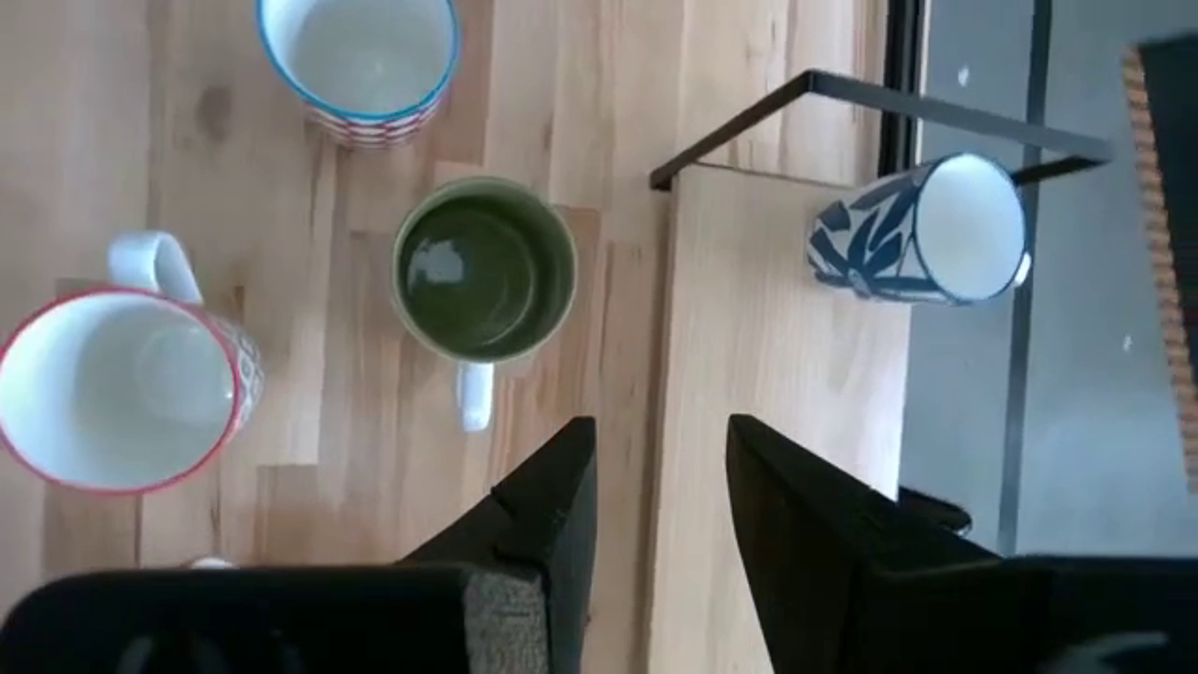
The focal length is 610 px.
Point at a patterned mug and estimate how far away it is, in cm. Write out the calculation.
Location: (921, 240)
Opposite edges: (896, 175), (937, 302)
Apparent span = sqrt((937 - 896)^2 + (302 - 175)^2) = 133 px
True span: about 7.5 cm
Distance from the camera = focal length * true span / apparent span = 610 * 7.5 / 133 = 34.4 cm
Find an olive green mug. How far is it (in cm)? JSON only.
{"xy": [483, 263], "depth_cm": 38.9}
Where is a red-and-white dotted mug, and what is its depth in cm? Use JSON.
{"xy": [364, 53], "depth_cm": 36.6}
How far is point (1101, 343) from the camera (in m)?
1.93
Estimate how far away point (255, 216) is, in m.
0.35
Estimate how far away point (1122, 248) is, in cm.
196.2
